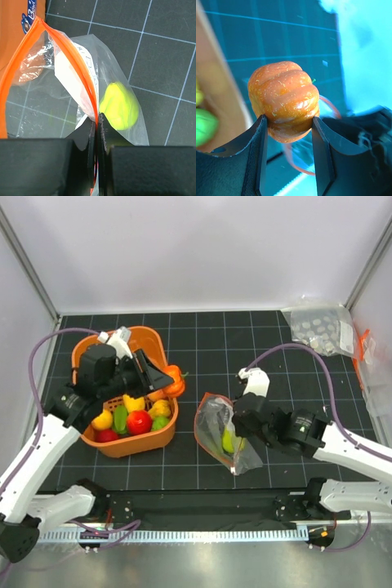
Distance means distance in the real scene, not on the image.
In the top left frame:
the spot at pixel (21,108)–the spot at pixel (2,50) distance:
18.3 cm
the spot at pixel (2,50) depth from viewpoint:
21.8 cm
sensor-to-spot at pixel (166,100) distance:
31.1 cm
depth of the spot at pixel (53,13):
35.2 cm
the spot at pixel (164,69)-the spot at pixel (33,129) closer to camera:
the spot at pixel (164,69)
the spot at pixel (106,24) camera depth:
33.0 cm
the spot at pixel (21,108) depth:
37.0 cm
